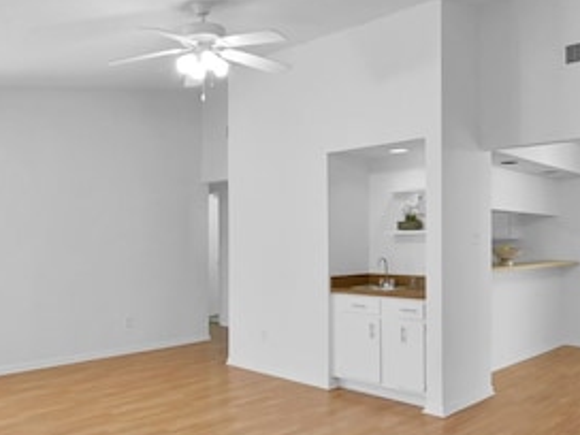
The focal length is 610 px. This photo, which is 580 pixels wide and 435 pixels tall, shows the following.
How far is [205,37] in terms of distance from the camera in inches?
157

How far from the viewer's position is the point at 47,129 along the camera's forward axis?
249 inches

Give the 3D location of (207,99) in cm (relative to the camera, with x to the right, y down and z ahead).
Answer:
(-110, -152, 785)

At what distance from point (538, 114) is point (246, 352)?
3.45 meters

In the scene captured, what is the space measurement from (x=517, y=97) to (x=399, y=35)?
3.40 feet

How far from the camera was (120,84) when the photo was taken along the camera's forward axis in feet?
21.2

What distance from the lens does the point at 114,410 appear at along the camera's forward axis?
15.6 ft

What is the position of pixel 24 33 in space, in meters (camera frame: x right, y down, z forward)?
(-1.89, -1.30, 4.15)

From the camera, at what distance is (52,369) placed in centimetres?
615

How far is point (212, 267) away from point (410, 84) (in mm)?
5699

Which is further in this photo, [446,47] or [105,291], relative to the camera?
[105,291]

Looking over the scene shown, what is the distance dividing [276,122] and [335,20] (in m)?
1.32

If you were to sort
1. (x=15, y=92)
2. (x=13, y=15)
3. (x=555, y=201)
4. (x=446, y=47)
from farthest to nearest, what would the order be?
(x=555, y=201), (x=15, y=92), (x=446, y=47), (x=13, y=15)

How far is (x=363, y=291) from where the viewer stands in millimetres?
5510

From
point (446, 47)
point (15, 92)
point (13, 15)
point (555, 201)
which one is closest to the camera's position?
point (13, 15)

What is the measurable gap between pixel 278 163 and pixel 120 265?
237 cm

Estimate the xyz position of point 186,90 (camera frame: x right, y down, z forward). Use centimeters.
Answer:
(-135, -160, 768)

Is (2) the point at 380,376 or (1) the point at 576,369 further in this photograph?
(1) the point at 576,369

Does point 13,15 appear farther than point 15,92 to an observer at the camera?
No

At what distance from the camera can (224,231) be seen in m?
9.44

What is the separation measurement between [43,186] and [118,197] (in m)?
0.95

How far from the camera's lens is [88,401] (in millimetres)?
4981

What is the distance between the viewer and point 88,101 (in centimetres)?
672
